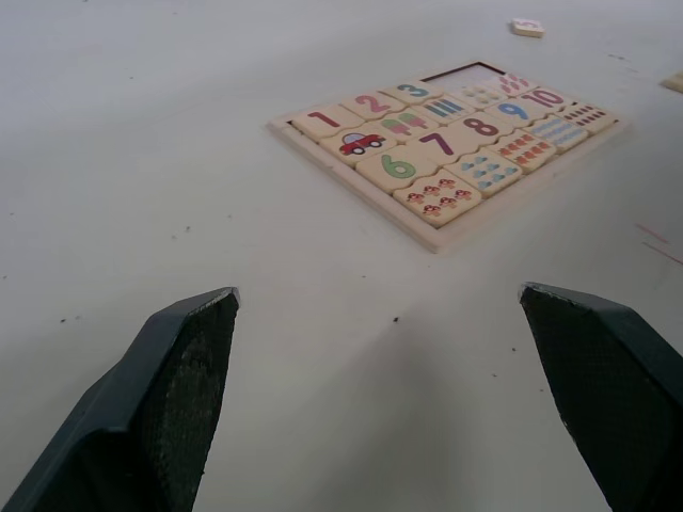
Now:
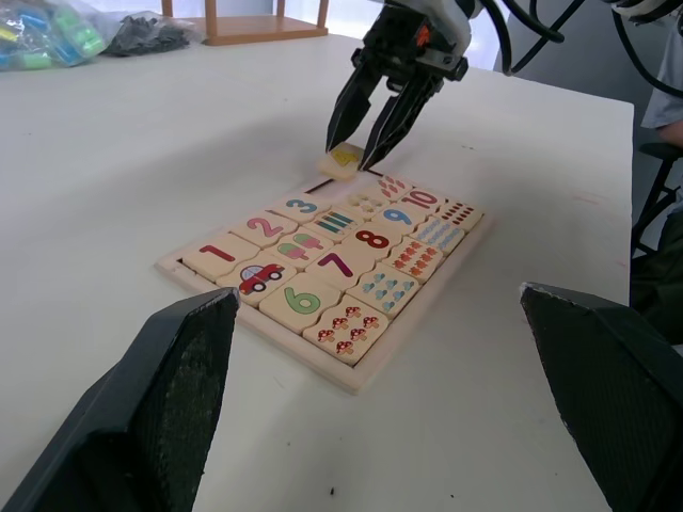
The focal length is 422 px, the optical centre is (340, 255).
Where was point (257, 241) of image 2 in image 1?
[363, 114]
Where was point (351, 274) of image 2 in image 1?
[452, 153]
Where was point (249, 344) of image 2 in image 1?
[339, 196]
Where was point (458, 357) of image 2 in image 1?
[551, 242]
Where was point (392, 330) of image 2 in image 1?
[485, 206]
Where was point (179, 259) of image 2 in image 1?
[289, 121]
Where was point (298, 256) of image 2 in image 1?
[400, 131]
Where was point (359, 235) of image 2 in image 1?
[467, 121]
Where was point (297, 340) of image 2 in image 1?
[386, 198]
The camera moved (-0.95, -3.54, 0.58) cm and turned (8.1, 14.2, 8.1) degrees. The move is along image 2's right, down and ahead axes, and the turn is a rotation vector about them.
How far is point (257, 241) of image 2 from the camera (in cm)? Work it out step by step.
Same point in image 1: (363, 114)
Lens distortion: small
Corrected for the turn = (363, 114) rotated by (-8.1, -14.2, -8.1) degrees = (243, 181)
Parallax in y = 181 - 241 = -60 px
Pixels from centre = 181 - 255 = -74 px
Depth = (focal length × move down - pixels from centre × move ahead) / parallax = (422 × (-3.54) - (-74) × 0.58) / (-60) = (-1493.88 - (-42.92)) / (-60) = -1450.96 / (-60) = 24.2 cm
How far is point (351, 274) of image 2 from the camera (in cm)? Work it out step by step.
Same point in image 1: (452, 153)
Lens distortion: small
Corrected for the turn = (452, 153) rotated by (-8.1, -14.2, -8.1) degrees = (333, 210)
Parallax in y = 210 - 274 = -64 px
Pixels from centre = 210 - 255 = -45 px
Depth = (focal length × move down - pixels from centre × move ahead) / parallax = (422 × (-3.54) - (-45) × 0.58) / (-64) = (-1493.88 - (-26.1)) / (-64) = -1467.78 / (-64) = 22.9 cm
